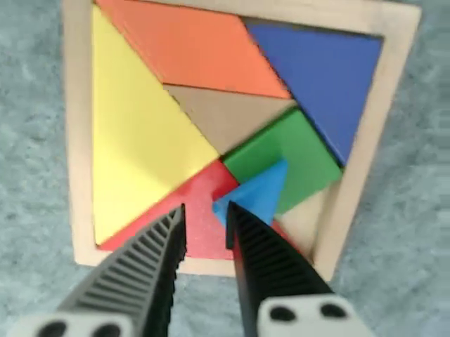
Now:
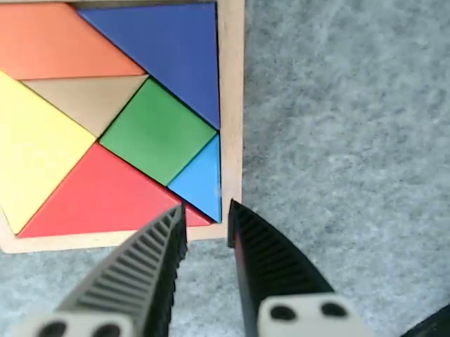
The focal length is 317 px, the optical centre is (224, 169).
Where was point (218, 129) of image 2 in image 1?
[343, 167]
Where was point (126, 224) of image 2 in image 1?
[217, 252]
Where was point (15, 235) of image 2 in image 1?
[96, 246]
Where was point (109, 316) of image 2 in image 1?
on the gripper
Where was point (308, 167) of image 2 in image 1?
[414, 220]
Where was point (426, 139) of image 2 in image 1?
out of view
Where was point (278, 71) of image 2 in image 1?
[411, 117]
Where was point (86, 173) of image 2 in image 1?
[196, 191]
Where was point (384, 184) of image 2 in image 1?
out of view
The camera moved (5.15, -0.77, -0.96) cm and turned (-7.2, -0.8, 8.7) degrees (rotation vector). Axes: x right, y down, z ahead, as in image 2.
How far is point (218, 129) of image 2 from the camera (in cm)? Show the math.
Same point in image 1: (343, 167)
Lens distortion: small
With the camera's turn undone = (343, 167) rotated by (7.2, 0.8, -8.7) degrees = (345, 108)
Shift in x = 345 - 218 = 127 px
Pixels from centre = 345 - 224 = 121 px
Depth = (focal length * move right - pixels from centre * move ahead) / shift = (317 * 5.15 - 121 * (-0.96)) / 127 = (1632.55 - (-116.16)) / 127 = 1748.71 / 127 = 13.8 cm
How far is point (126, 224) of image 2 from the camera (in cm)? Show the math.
Same point in image 1: (217, 252)
Lens distortion: small
With the camera's turn undone = (217, 252) rotated by (7.2, 0.8, -8.7) degrees = (231, 210)
Shift in x = 231 - 126 = 105 px
Pixels from centre = 231 - 224 = 7 px
Depth = (focal length * move right - pixels from centre * move ahead) / shift = (317 * 5.15 - 7 * (-0.96)) / 105 = (1632.55 - (-6.72)) / 105 = 1639.27 / 105 = 15.6 cm
